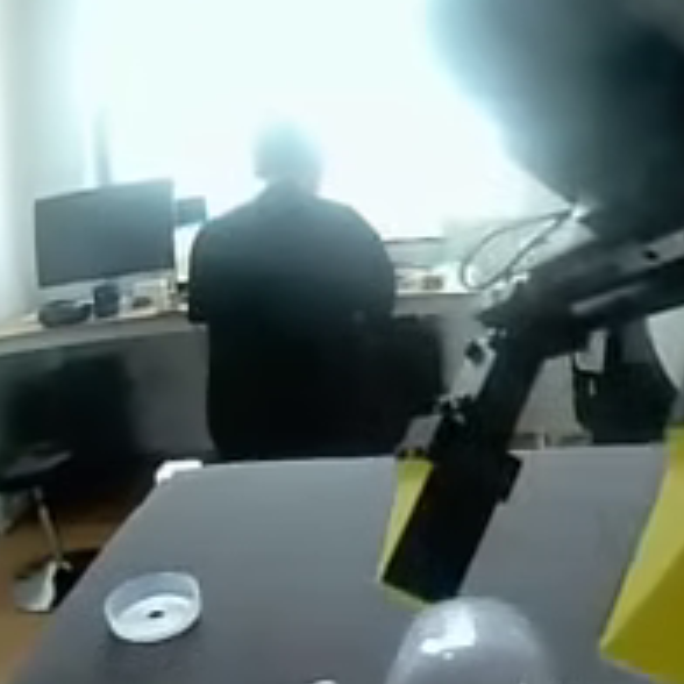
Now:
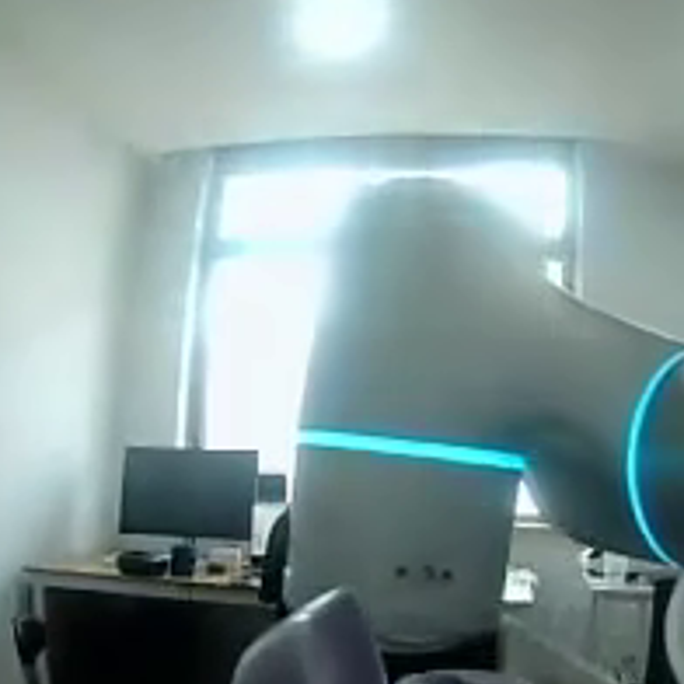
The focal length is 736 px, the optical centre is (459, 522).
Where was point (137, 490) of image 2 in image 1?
[51, 241]
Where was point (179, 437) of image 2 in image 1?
[88, 177]
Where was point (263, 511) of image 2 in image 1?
[183, 233]
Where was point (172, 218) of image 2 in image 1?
out of view
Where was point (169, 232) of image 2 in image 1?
out of view
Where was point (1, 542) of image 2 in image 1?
out of view
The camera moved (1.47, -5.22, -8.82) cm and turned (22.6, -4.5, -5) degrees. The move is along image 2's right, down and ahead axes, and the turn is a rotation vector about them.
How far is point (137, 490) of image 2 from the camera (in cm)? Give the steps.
Same point in image 1: (51, 241)
Lens distortion: too large to triangulate
Depth ≈ 268.1 cm
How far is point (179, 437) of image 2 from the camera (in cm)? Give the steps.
Same point in image 1: (88, 177)
Lens distortion: too large to triangulate
Depth ≈ 298.7 cm
